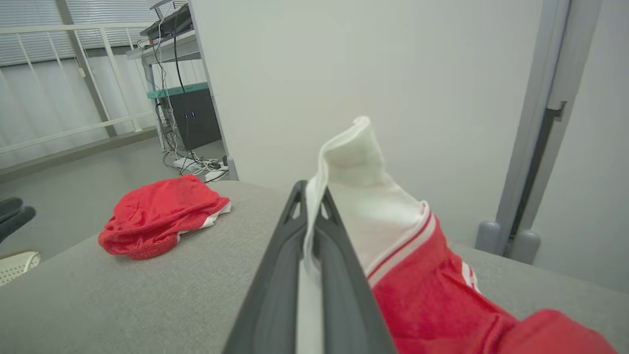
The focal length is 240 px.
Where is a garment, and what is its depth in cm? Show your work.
Pixel: (173, 207)
Edge pixels: (103, 248), (207, 187)
Size in pixels = √((207 − 103)² + (248 − 187)²) = 121 px
Real size ≈ 20.3 cm
Depth = focal length × real size / size in pixels = 240 × 20.3 / 121 = 40.3 cm
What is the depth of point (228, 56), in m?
0.834
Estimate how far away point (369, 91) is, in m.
0.570
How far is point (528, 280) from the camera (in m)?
0.251
